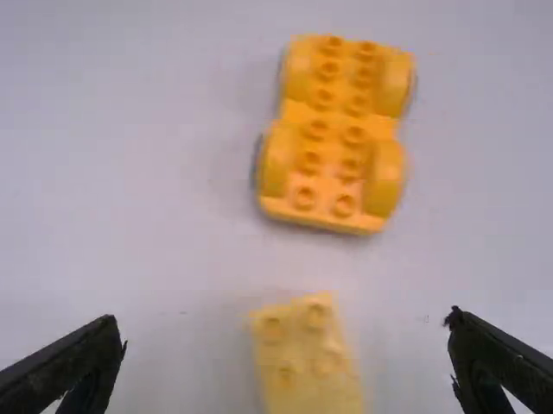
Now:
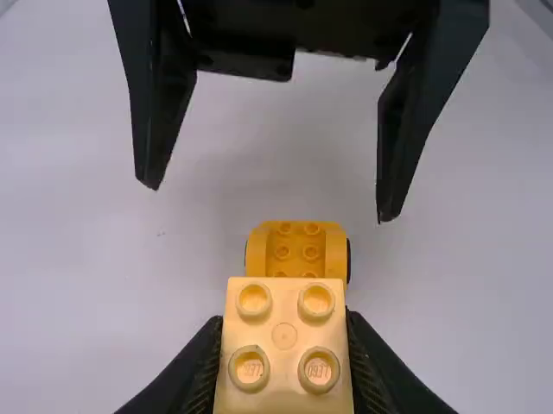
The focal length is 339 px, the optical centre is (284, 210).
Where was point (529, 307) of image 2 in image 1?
out of view
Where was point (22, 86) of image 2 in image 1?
out of view
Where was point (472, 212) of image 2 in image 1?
out of view
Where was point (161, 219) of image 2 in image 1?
[190, 29]
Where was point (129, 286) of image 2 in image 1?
[149, 98]
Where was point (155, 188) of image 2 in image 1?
moved
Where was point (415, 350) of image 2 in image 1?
[477, 208]
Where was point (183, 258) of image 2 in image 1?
[216, 76]
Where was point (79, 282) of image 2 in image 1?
[89, 86]
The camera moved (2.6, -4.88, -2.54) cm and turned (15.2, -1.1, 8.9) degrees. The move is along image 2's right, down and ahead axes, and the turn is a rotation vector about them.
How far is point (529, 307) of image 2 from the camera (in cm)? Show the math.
In image 1: out of view, so can't triangulate
Estimated depth: about 18.4 cm
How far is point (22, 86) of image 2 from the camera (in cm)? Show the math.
In image 1: out of view, so can't triangulate
Estimated depth: about 37.0 cm
